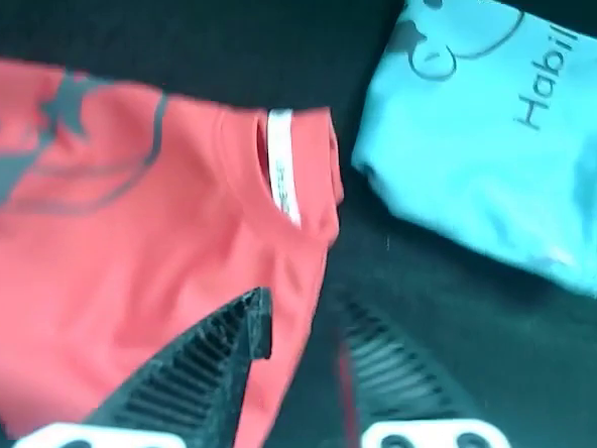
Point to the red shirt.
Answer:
(101,241)

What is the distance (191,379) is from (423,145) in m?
0.190

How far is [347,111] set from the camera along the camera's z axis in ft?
0.875

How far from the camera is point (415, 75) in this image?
0.259 m

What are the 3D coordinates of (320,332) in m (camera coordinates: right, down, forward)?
(0.012, 0.058, 0.246)

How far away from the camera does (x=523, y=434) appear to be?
0.863ft

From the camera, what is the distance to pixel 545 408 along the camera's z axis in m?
0.268

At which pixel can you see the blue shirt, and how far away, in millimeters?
[493, 139], 261 millimeters

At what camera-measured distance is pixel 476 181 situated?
24.8cm

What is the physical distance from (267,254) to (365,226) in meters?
0.066

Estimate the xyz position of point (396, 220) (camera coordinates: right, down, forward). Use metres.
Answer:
(0.056, -0.002, 0.261)

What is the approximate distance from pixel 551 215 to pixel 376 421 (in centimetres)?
21.5

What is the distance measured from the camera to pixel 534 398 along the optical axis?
0.268 meters

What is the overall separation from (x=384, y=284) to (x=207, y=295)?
101 mm

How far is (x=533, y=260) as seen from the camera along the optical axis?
0.244 metres

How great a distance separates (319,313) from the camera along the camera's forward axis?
0.246 meters
